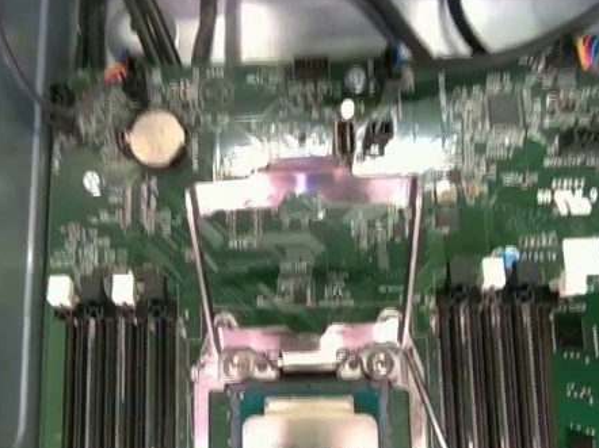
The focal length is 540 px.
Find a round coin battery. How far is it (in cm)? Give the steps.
Location: (156, 136)
Edge pixels: (134, 160), (176, 118)
Apparent size = sqrt((176 - 134)^2 + (160 - 118)^2) = 59 px
Actual size ≈ 2.1 cm
Distance from the camera = focal length * actual size / apparent size = 540 * 2.1 / 59 = 19.2 cm
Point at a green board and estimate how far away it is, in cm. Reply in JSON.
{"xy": [102, 238], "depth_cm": 18.8}
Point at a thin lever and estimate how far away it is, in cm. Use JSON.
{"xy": [441, 435], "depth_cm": 17.2}
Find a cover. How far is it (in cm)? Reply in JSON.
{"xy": [304, 184], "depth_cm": 18.1}
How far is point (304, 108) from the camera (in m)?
0.193
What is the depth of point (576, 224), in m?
0.183
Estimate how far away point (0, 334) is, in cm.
16.3
